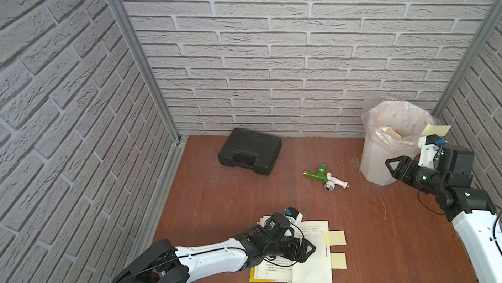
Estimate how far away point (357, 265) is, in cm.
86.4
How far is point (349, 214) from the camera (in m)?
0.991
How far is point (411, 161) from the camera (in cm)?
66.0
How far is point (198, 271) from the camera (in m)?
0.487
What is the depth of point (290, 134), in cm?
126.3
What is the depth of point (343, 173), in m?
1.109
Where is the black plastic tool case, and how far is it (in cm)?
(258, 152), 108.9 cm
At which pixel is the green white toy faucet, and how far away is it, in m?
(322, 173), 1.078 m
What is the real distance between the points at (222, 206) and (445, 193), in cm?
74.4
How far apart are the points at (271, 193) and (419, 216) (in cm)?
57.3
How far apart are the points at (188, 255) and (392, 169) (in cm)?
55.1
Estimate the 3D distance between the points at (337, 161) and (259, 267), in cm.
58.2
